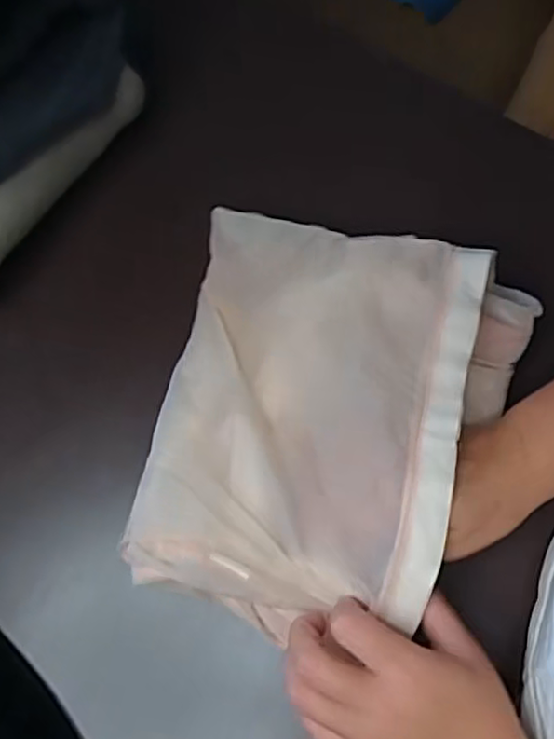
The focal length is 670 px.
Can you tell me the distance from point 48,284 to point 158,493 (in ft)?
0.686

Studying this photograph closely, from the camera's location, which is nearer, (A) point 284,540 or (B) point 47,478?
(A) point 284,540

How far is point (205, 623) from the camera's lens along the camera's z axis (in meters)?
0.416

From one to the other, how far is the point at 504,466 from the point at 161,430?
195 mm

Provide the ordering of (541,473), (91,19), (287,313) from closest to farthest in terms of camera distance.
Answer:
(541,473), (287,313), (91,19)

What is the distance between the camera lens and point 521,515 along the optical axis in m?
0.347

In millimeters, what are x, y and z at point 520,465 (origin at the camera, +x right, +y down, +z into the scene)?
(127, 50, 342)

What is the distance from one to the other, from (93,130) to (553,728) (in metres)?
0.440

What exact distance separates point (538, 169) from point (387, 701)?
35.4 centimetres

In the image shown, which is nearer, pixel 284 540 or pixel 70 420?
pixel 284 540

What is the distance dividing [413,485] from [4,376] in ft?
0.984

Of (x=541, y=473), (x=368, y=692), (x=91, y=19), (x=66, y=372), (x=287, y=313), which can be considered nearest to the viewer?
(x=368, y=692)

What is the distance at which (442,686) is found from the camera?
296 millimetres

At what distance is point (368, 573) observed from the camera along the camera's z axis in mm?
330

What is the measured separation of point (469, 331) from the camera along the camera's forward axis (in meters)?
0.362

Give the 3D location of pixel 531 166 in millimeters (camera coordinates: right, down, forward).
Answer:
(173, -137, 458)

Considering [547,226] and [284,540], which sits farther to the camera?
[547,226]

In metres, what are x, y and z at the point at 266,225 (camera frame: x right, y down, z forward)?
(-0.006, -0.087, 0.422)

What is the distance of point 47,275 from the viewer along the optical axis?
510mm

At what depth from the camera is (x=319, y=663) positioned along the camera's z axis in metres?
0.307

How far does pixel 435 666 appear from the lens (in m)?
0.304

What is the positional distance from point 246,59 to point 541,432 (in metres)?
0.336

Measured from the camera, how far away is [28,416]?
475 mm
